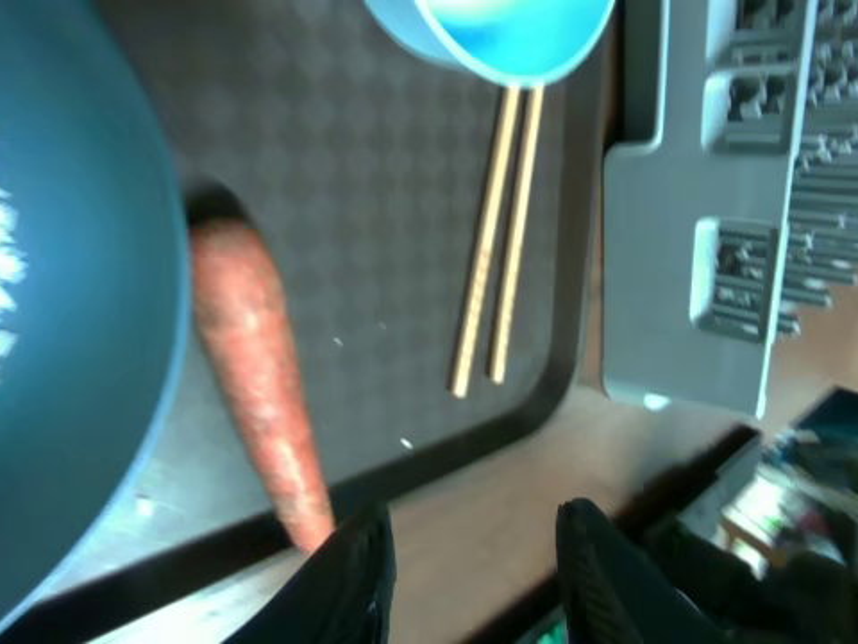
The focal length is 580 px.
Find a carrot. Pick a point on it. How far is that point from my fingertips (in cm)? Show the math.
Where the fingertips would meet: at (470, 528), depth ~ 9.5 cm
Carrot: at (240, 292), depth ~ 17.9 cm
Forward = object depth - fingertip depth = 17.9 - 9.5 = 8.4 cm
Right of the fingertips ~ -7.2 cm
Down from the fingertips ~ -4.3 cm
Straight-line distance = sqrt(forward**2 + right**2 + down**2) = sqrt(8.4**2 + (-7.2)**2 + (-4.3)**2) = 11.9 cm
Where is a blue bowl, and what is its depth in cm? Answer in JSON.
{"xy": [517, 42], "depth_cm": 22.8}
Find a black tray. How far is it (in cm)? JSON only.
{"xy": [322, 126], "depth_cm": 20.9}
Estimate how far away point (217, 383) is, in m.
0.206
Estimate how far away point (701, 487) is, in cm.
51.2
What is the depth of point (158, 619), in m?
0.205
